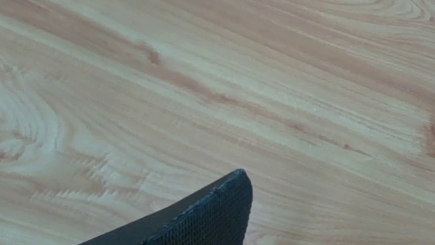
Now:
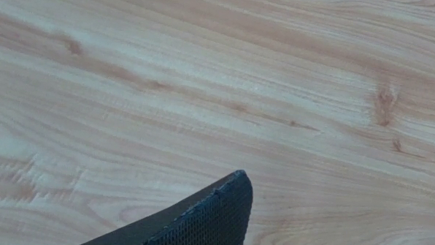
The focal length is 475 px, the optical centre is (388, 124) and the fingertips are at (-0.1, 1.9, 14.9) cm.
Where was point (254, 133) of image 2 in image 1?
[309, 152]
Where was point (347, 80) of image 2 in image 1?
[402, 109]
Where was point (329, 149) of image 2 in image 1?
[379, 175]
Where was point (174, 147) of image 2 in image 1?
[233, 158]
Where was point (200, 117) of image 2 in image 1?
[260, 132]
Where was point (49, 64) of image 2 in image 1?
[130, 71]
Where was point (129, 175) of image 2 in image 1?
[190, 181]
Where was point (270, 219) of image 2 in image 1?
[316, 238]
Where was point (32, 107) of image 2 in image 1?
[111, 109]
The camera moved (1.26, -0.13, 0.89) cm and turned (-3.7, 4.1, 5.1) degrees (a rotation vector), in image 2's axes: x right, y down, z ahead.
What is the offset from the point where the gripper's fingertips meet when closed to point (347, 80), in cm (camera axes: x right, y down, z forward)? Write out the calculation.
In image 1: (402, 109)
Lens distortion: small
With the camera's turn undone = (402, 109) rotated by (3.7, -4.1, -5.1) degrees = (365, 79)
Parallax in x = 365 - 347 = 18 px
Pixels from centre = 365 - 388 = -23 px
Depth = (focal length · move right - pixels from centre · move ahead) / parallax = (475 · 1.26 - (-23) · 0.89) / 18 = (598.5 - (-20.47)) / 18 = 618.97 / 18 = 34.4 cm
Right of the camera = (x - centre x) · depth / focal length = (347 - 388) · 34.4 / 475 = -3.0 cm
Down from the camera = (y - centre y) · depth / focal length = (80 - 124) · 34.4 / 475 = -3.2 cm
From the fingertips = (right, down, depth) - fingertips = (-3.0, -3.2, 34.4) - (-0.1, 1.9, 14.9) = (-2.9, -5.1, 19.5) cm
If I closed now, would that point be between the fingertips? no
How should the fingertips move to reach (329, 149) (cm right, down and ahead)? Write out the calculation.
In image 1: (379, 175)
Lens distortion: small
With the camera's turn undone = (379, 175) rotated by (3.7, -4.1, -5.1) degrees = (348, 146)
Parallax in x = 348 - 329 = 19 px
Pixels from centre = 348 - 388 = -40 px
Depth = (focal length · move right - pixels from centre · move ahead) / parallax = (475 · 1.26 - (-40) · 0.89) / 19 = (598.5 - (-35.6)) / 19 = 634.1 / 19 = 33.4 cm
Right of the camera = (x - centre x) · depth / focal length = (329 - 388) · 33.4 / 475 = -4.1 cm
Down from the camera = (y - centre y) · depth / focal length = (149 - 124) · 33.4 / 475 = 1.8 cm
From the fingertips = (right, down, depth) - fingertips = (-4.1, 1.8, 33.4) - (-0.1, 1.9, 14.9) = (-4.0, -0.1, 18.5) cm
If I closed now, would that point be between the fingertips? no
